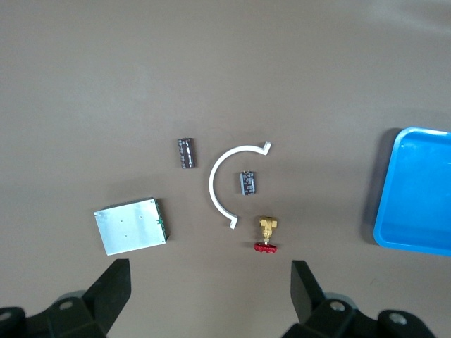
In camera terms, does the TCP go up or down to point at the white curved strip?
Up.

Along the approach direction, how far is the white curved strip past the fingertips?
0.406m.

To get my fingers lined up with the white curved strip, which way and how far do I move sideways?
0.084m right.

